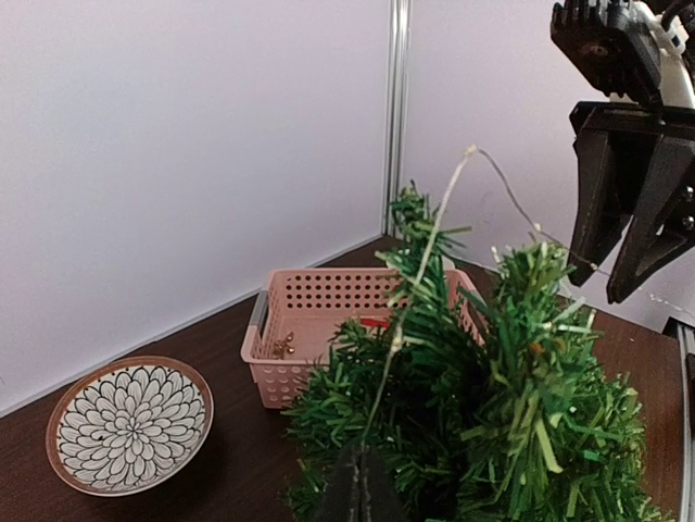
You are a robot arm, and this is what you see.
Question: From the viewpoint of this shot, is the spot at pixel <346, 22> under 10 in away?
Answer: no

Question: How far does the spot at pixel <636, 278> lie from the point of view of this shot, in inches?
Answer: Somewhere near 5 in.

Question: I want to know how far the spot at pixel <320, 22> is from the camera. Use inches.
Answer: It's 23 in away.

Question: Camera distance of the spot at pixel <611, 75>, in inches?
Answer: Approximately 5 in.

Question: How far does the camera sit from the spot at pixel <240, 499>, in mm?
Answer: That's 291 mm.

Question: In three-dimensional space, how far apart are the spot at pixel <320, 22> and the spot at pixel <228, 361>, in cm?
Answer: Estimated: 61 cm.

